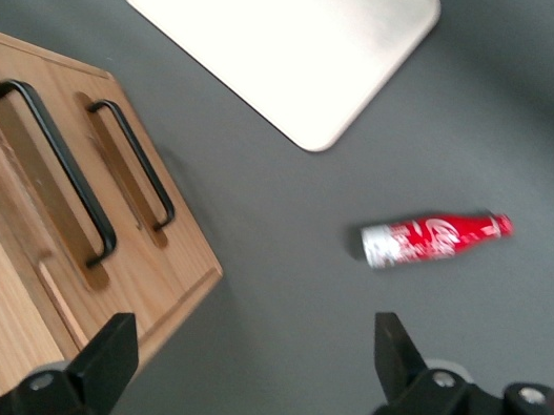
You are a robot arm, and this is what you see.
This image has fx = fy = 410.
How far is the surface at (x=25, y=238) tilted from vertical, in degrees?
3°
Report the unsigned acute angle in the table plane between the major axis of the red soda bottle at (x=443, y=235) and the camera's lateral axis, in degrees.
11°
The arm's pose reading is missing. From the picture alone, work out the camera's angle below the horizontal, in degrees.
79°
